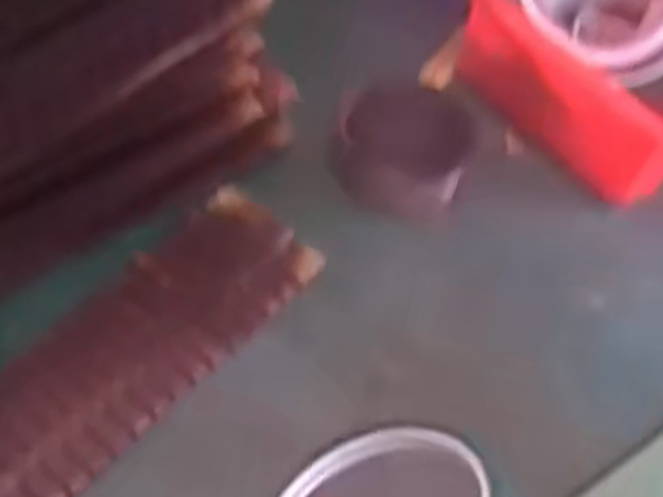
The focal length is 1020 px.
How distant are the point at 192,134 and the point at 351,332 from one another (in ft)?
0.39

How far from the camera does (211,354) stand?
0.46m

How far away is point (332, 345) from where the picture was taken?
46.3cm

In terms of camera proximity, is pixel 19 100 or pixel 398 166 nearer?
pixel 19 100

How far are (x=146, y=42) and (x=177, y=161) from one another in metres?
0.07

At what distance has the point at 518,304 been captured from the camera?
0.49m

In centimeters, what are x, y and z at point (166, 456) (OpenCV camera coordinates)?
(-7.0, 8.8, 42.6)

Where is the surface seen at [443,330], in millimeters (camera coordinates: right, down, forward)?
(50, 37, 471)

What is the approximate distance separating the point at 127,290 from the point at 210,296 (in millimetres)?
38

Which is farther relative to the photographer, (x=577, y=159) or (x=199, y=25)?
(x=577, y=159)

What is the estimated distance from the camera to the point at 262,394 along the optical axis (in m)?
0.45

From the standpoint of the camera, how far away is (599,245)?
0.53 m

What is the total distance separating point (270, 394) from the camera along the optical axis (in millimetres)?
449

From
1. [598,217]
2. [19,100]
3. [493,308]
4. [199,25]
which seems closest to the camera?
[19,100]

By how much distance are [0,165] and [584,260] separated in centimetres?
28.7

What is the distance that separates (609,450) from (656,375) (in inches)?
1.96

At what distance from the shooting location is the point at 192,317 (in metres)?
0.46

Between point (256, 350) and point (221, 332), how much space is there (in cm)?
1.8

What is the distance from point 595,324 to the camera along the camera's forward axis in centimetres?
49.9

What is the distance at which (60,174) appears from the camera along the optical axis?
1.405 feet

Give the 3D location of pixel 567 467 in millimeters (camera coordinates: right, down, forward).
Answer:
(101, 95, 451)

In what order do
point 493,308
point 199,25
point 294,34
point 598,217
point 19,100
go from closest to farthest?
1. point 19,100
2. point 199,25
3. point 493,308
4. point 598,217
5. point 294,34

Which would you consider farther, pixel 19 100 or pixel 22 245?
pixel 22 245
